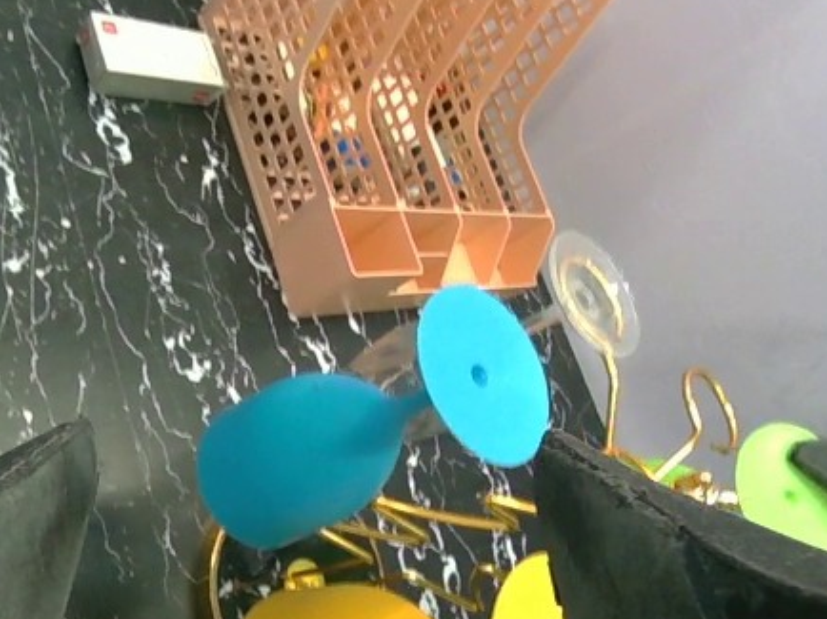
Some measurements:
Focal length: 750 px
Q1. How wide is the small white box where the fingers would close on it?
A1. 6.3cm.

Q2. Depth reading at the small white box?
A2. 60.7cm.

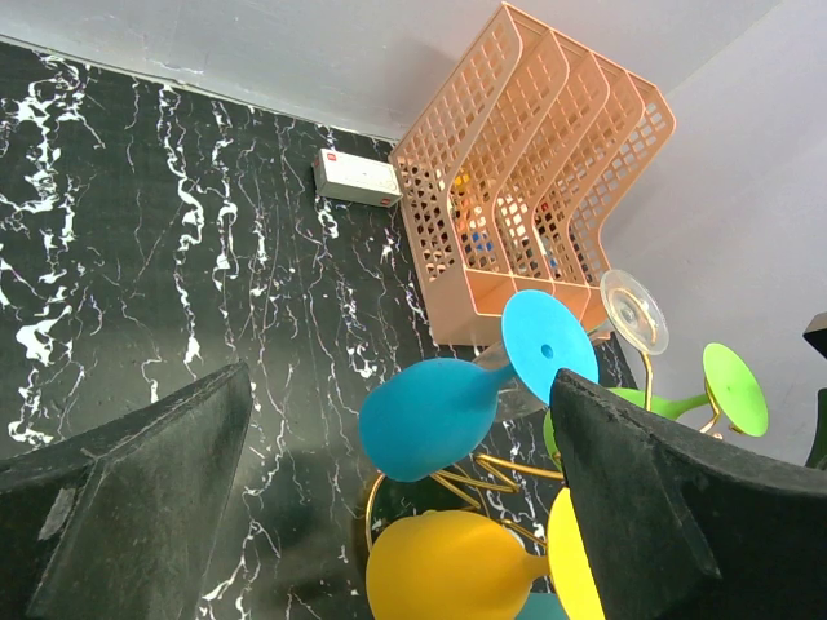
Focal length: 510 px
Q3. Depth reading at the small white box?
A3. 66.3cm.

